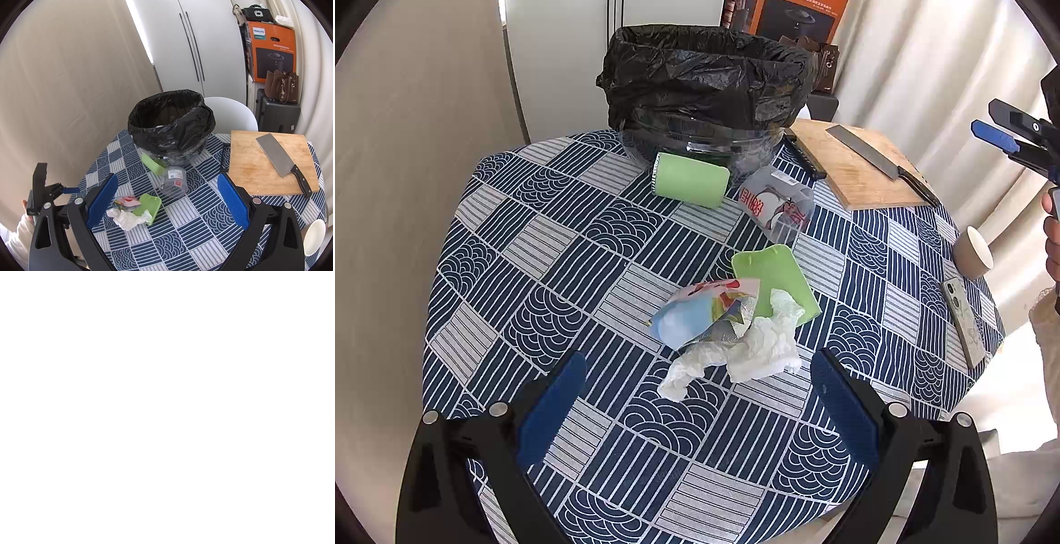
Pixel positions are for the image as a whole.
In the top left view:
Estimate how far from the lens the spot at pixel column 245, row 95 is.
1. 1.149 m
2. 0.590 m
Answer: 1
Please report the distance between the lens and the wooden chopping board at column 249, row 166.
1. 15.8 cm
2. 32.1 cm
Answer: 2
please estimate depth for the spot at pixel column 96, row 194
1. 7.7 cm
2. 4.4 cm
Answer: 1
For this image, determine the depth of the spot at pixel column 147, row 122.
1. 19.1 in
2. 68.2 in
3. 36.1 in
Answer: 1
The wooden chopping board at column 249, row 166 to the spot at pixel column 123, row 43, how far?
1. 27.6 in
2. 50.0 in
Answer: 2
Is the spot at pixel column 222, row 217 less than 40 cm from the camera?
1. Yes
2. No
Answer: 1
